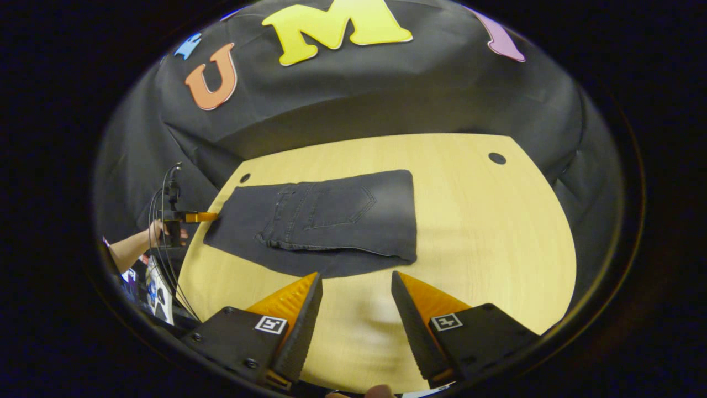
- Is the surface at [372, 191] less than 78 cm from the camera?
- yes
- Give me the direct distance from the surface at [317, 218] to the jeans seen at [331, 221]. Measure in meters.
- 0.030 m
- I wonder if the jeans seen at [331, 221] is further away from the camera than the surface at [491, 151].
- no
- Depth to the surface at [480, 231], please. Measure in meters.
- 0.264 m
